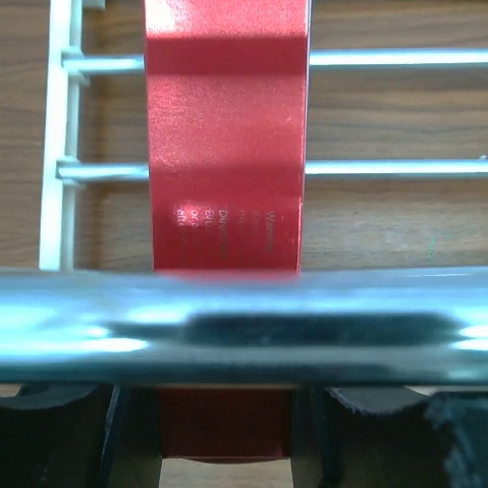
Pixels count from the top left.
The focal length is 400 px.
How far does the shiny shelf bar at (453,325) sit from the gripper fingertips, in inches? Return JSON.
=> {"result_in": 4.0}
